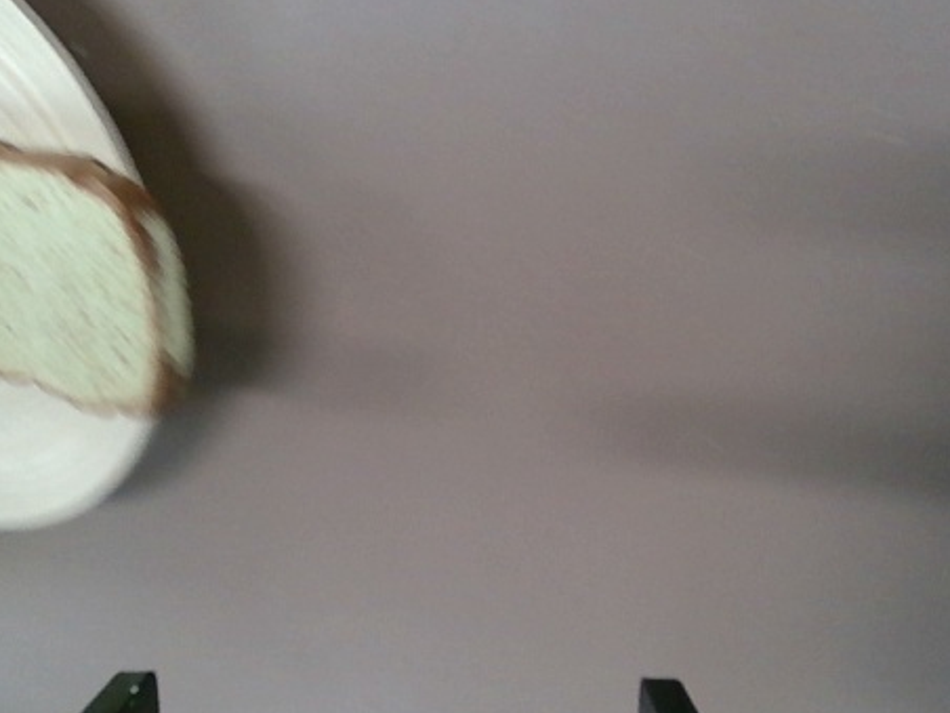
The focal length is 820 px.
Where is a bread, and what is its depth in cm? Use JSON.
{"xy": [64, 249], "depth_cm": 35.0}
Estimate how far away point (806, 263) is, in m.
0.306
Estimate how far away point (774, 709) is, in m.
0.396
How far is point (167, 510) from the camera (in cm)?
44.9
